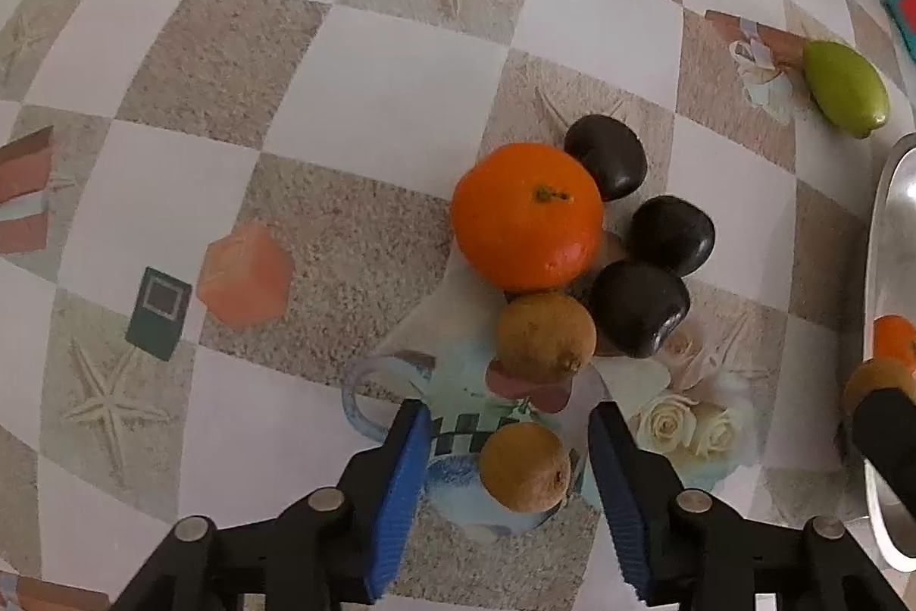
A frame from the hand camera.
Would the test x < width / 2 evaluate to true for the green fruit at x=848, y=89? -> no
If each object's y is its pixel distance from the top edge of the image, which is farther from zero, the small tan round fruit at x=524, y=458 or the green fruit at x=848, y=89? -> the small tan round fruit
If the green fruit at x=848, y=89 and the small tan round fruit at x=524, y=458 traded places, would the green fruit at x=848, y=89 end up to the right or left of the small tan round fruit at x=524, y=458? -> left
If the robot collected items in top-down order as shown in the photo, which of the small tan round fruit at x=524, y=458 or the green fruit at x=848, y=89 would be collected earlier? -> the green fruit
